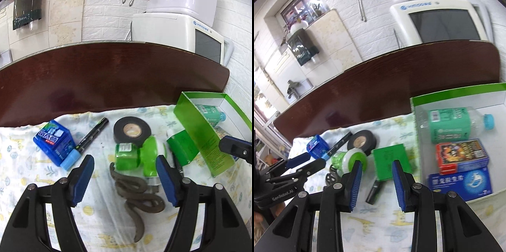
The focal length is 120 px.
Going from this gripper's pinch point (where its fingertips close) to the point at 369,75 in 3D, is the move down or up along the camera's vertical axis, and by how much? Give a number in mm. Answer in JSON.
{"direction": "up", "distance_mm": 144}

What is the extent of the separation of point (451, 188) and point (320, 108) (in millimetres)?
352

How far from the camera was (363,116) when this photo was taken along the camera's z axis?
306mm

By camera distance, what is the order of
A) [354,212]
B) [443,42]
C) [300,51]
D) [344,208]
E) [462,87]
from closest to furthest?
[344,208]
[443,42]
[354,212]
[462,87]
[300,51]

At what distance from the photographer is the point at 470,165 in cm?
13.2

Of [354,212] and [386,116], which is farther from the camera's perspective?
[386,116]

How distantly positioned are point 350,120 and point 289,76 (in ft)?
3.087

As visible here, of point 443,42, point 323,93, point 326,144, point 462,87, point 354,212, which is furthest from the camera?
point 326,144

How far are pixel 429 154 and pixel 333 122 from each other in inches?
10.77

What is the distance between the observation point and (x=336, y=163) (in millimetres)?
214

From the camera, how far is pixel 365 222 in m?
0.158

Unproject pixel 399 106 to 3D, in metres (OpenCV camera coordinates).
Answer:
(0.045, -0.046, 0.270)

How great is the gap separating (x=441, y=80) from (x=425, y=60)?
0.174 feet

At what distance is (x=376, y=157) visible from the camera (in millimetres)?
206

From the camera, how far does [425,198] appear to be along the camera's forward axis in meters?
0.061

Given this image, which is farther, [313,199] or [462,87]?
[462,87]

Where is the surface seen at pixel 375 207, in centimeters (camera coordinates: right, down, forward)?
(-0.7, 14.4, 17.5)

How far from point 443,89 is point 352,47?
0.651 metres

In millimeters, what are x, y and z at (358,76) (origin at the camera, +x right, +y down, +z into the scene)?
(-45, -103, 229)

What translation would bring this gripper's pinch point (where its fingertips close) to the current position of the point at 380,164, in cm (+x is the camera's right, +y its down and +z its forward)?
(0.4, 2.5, 6.9)

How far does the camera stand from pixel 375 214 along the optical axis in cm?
16.6

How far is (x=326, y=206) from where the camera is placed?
2.03 inches

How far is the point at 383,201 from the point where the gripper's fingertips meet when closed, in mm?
105

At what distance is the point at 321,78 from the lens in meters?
0.786

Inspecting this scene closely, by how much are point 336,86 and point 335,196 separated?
24.2 centimetres

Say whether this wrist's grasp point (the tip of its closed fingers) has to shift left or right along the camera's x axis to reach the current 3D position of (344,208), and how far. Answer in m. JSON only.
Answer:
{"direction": "left", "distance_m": 0.019}

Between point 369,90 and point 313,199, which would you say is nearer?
point 313,199
